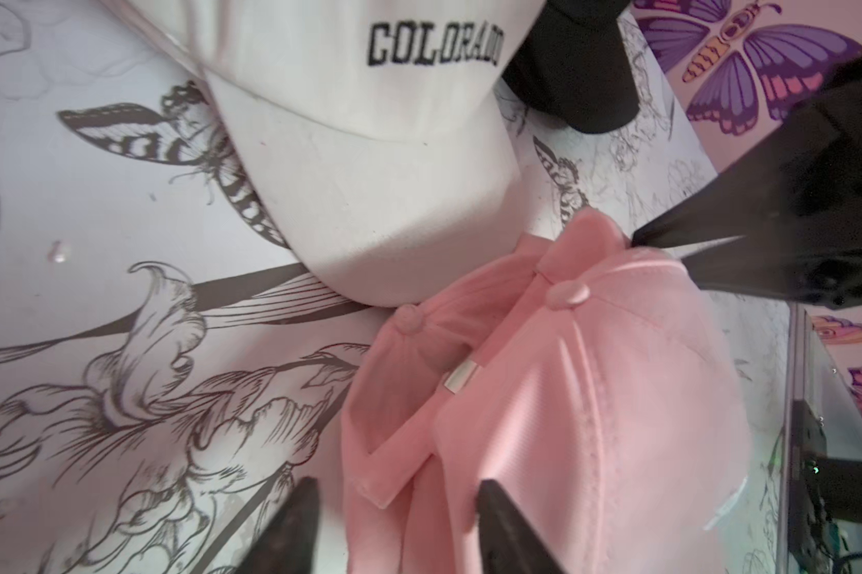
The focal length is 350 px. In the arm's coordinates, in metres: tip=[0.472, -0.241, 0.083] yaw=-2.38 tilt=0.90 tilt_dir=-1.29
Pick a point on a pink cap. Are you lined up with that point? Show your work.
Pink cap: at (590, 405)
Spot straight below the gripper: (323, 467)
Offset right in the picture ≈ 0.049 m
Offset up in the picture ≈ 0.022 m
Picture right, in the arm's axes = (cos(yaw), sin(yaw)) = (cos(-2.38), sin(-2.38)) = (-0.724, -0.690)
Picture up, in the arm's axes = (-sin(yaw), cos(yaw)) = (0.690, -0.724)
Move = offset right × picture right + offset up × picture up = 0.049 × (-0.724, -0.690) + 0.022 × (0.690, -0.724) = (-0.020, -0.050) m
Target = tip + move = (0.472, -0.241) + (-0.020, -0.050) = (0.452, -0.291) m
Distance to move = √((-0.020)² + (-0.050)²) = 0.054 m
Lined up (within 0.02 m)? 0.054 ≥ 0.02, so no
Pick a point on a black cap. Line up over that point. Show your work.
Black cap: at (566, 73)
Spot straight below the gripper: (323, 467)
Offset right in the picture ≈ 0.162 m
Offset up in the picture ≈ 0.254 m
Picture right, in the arm's axes = (cos(yaw), sin(yaw)) = (cos(-2.38), sin(-2.38)) = (-0.724, -0.690)
Picture up, in the arm's axes = (-sin(yaw), cos(yaw)) = (0.690, -0.724)
Move = offset right × picture right + offset up × picture up = 0.162 × (-0.724, -0.690) + 0.254 × (0.690, -0.724) = (0.058, -0.296) m
Target = tip + move = (0.472, -0.241) + (0.058, -0.296) = (0.530, -0.537) m
Distance to move = √(0.058² + (-0.296)²) = 0.302 m
Lined up before moving (within 0.02 m)? 0.302 ≥ 0.02, so no
